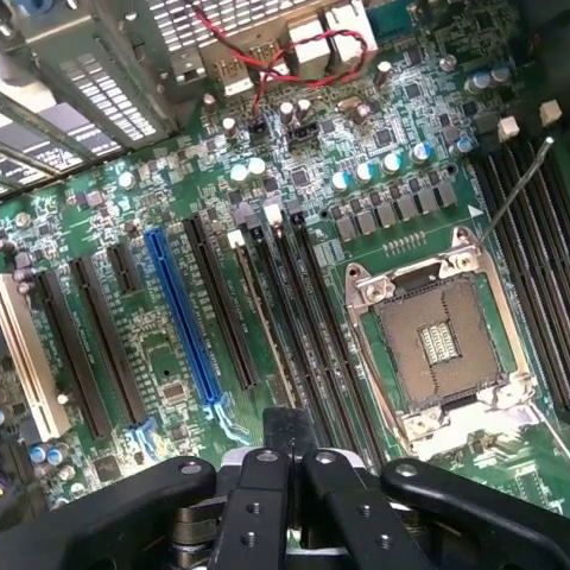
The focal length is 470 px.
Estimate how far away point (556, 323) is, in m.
0.224
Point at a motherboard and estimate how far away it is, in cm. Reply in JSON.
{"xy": [166, 356], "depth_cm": 24.0}
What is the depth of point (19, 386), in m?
0.243
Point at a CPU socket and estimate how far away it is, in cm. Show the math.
Position in the image: (441, 346)
Endpoints: (412, 264), (470, 433)
Size in pixels = sqrt((470 - 412)^2 + (433 - 264)^2) = 179 px
Actual size: about 8.6 cm
Distance = focal length * actual size / size in pixels = 470 * 8.6 / 179 = 22.6 cm
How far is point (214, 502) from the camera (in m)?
0.099
